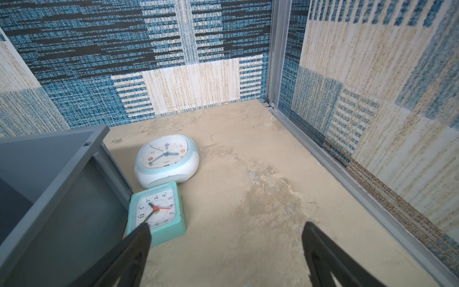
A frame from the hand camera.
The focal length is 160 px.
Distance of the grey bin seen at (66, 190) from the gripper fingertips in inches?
5.6 inches
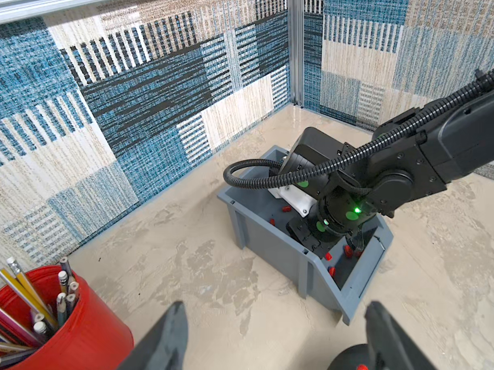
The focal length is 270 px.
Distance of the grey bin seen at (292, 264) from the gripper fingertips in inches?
12.8 inches
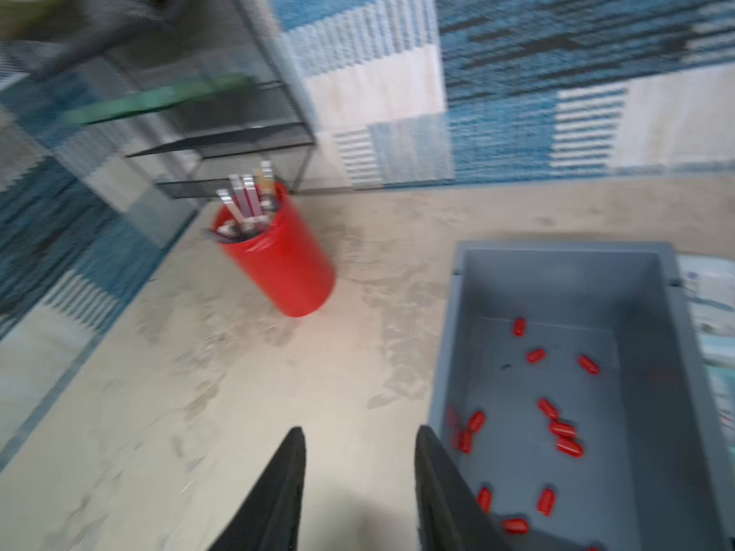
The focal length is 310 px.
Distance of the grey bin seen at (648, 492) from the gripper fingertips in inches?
10.2 inches
